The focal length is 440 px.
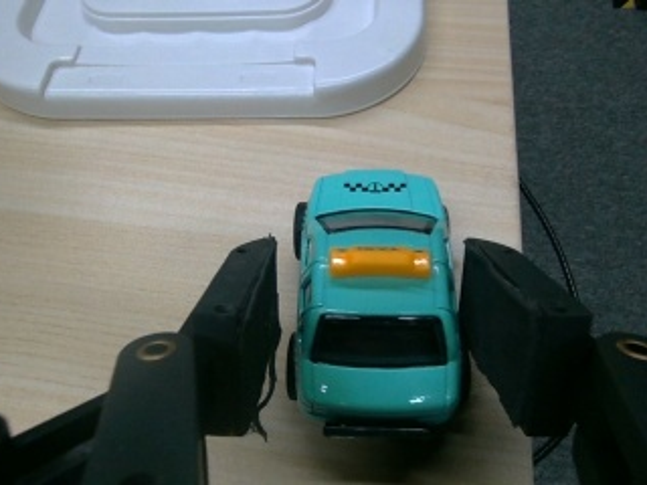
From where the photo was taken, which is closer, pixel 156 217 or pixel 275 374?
pixel 275 374

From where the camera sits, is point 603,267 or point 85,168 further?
point 603,267

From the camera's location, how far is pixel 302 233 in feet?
0.321

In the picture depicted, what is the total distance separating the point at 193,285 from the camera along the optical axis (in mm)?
125

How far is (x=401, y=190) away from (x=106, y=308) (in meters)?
0.087

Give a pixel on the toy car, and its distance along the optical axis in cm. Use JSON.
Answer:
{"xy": [377, 294], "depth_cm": 8.5}

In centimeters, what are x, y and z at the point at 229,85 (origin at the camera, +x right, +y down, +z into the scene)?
(-3.1, -5.2, 14.5)

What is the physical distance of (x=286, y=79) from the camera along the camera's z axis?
0.477 feet

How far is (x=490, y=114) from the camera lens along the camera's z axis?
14.7 cm

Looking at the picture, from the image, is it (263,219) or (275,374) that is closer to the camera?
(275,374)

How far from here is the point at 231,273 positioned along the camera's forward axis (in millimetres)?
82

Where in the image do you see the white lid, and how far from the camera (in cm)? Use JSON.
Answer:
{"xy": [199, 61], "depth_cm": 15.4}

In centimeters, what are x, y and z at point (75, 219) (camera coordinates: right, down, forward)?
(-7.7, -0.7, 13.8)

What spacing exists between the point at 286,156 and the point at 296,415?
3.12 inches

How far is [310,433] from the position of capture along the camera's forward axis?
106mm

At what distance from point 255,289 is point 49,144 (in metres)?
0.119

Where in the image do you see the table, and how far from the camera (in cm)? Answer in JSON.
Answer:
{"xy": [87, 221], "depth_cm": 13.7}

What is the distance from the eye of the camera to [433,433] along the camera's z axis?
0.088 meters

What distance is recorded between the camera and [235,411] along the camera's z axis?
0.070 metres

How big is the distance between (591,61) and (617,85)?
0.086 m
